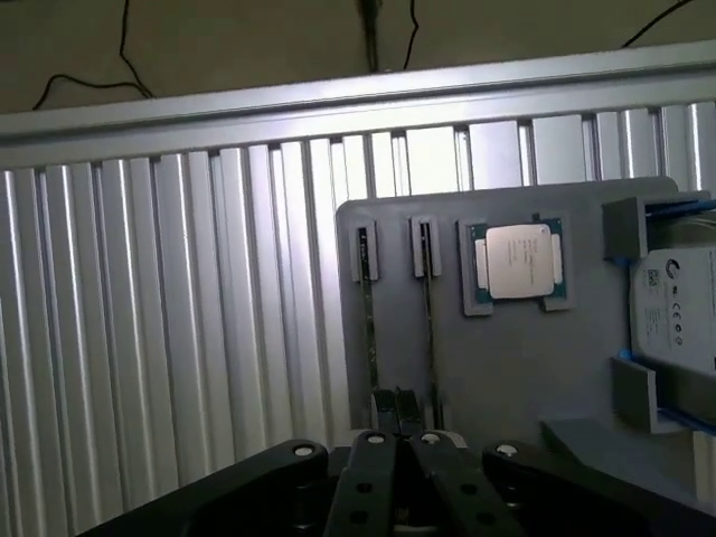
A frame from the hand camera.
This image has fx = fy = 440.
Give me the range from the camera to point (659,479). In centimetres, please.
about 18.9 cm
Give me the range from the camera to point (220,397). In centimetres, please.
about 28.4 cm
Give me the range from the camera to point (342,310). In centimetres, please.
about 27.7 cm
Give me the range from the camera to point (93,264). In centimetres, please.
about 29.0 cm
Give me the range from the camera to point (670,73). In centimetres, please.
about 26.8 cm
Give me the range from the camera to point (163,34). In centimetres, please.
about 114.6 cm
